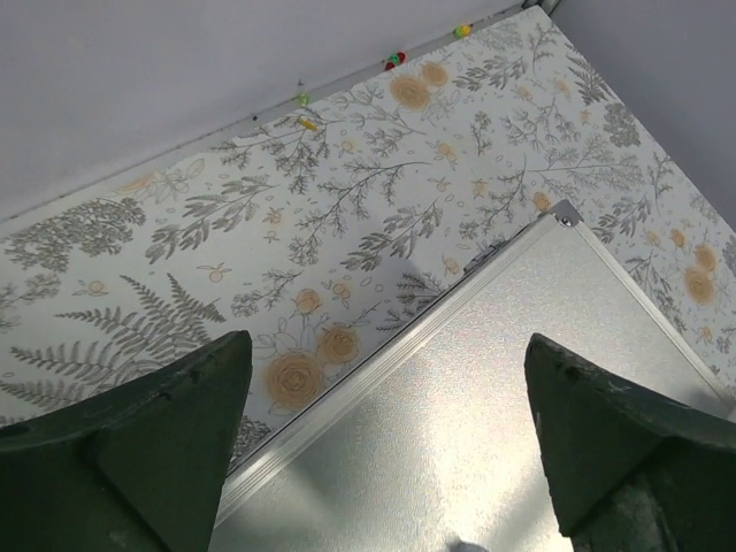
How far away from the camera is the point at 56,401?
11.53 inches

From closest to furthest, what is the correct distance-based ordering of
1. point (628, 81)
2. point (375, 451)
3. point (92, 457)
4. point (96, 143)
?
point (92, 457)
point (375, 451)
point (96, 143)
point (628, 81)

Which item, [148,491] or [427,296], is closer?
[148,491]

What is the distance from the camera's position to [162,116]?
34.4 centimetres

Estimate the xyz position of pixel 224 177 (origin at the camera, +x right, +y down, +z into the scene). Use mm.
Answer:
(-108, -74, 378)

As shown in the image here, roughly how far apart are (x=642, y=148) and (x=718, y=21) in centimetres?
13.9

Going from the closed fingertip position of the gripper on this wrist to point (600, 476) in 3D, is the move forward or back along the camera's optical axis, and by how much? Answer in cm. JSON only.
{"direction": "back", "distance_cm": 5.7}

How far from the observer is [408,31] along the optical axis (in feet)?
1.533

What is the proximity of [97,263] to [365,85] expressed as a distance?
0.894 feet

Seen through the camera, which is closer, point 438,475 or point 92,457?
point 92,457

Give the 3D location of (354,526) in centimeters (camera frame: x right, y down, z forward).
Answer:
(-0.4, 8.5, 16.6)

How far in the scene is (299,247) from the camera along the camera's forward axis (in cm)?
37.6

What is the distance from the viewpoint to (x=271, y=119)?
41.1cm

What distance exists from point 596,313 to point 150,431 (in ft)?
0.682

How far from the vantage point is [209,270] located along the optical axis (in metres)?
0.349

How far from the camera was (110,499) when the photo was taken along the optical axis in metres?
0.078

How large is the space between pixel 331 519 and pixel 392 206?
0.288m

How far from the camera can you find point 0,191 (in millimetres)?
305

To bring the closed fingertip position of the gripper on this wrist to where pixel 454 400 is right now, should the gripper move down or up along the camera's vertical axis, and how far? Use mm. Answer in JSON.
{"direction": "down", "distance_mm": 30}

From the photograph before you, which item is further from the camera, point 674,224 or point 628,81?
point 628,81

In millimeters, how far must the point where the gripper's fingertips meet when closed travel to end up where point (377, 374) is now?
44

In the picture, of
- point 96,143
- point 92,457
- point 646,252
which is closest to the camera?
point 92,457

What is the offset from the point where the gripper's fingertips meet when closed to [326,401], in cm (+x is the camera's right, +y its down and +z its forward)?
(-2.0, 2.6, 3.3)

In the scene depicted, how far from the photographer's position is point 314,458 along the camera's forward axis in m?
0.171

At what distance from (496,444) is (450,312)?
0.056 meters

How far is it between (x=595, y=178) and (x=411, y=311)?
0.885 ft

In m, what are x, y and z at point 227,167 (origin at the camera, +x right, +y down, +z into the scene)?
(-0.107, -0.083, 0.382)
